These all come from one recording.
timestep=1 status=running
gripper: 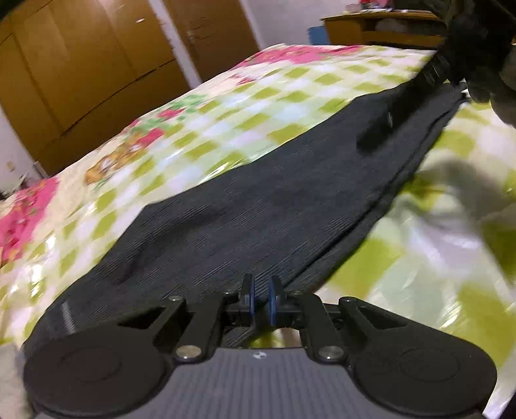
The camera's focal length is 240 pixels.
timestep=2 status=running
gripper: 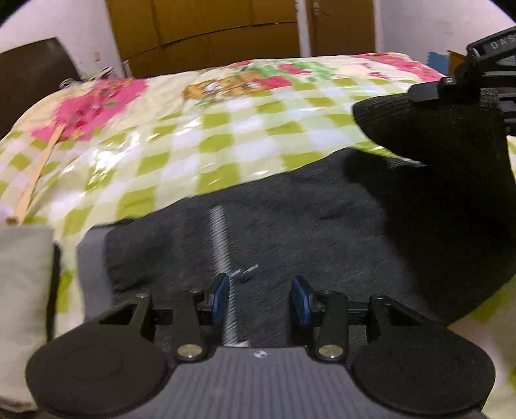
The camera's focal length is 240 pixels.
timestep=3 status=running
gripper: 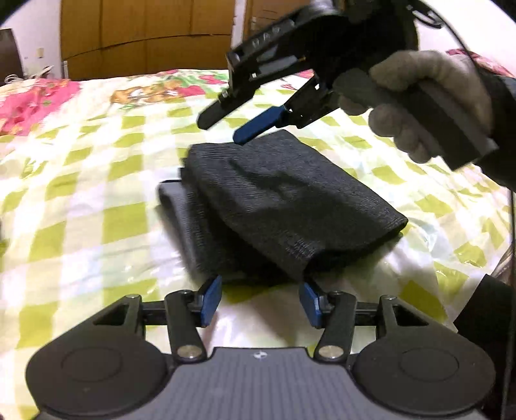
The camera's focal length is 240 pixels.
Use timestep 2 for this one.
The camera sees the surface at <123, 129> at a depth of 51 cm.
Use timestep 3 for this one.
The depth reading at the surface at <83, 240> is 23 cm.
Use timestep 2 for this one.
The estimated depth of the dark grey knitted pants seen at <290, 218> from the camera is 19 cm.
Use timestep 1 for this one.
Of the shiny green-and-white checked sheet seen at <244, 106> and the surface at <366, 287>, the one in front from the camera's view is the surface at <366, 287>.
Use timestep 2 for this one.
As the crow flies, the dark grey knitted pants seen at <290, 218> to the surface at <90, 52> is 205 cm.
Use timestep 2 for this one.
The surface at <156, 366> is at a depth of 5 cm.
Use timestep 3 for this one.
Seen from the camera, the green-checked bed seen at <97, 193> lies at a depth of 28 cm.
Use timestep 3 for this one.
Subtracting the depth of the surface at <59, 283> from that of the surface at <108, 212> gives 7 cm.
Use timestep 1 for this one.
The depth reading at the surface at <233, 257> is 21 cm.
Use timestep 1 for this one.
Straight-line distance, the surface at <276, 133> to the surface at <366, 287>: 28 cm.
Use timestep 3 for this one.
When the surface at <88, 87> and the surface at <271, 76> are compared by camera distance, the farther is the surface at <88, 87>.
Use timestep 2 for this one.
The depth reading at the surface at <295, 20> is 159 cm.
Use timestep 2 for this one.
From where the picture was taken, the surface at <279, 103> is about 46 cm away.
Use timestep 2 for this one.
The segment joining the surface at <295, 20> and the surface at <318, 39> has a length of 73 cm.
